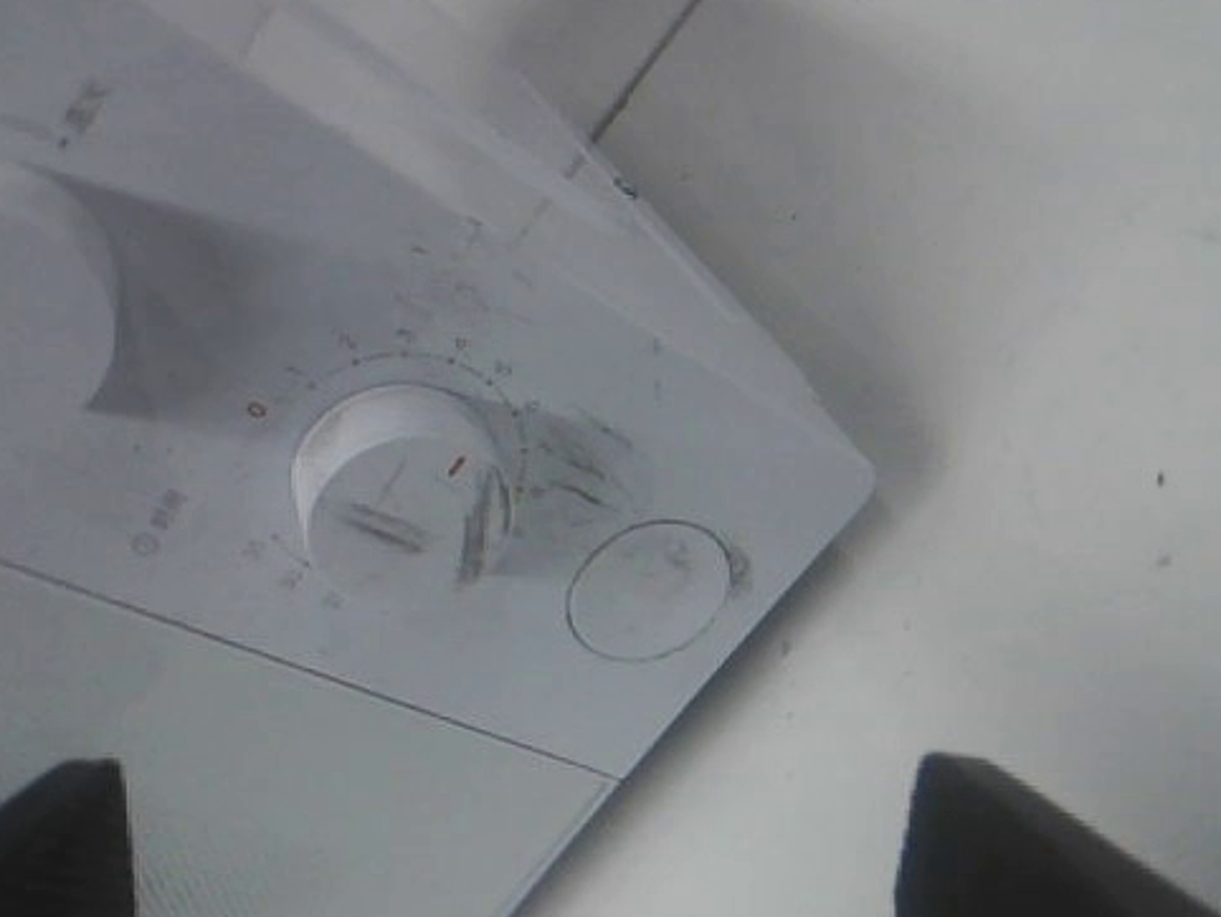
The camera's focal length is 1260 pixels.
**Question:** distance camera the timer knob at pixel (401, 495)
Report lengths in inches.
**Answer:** roughly 9 inches

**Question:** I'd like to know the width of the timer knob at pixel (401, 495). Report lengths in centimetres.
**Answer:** roughly 4 centimetres

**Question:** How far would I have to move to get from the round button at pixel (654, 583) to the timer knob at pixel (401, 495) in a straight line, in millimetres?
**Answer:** roughly 69 millimetres

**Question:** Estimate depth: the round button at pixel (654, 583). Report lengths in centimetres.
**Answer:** roughly 26 centimetres

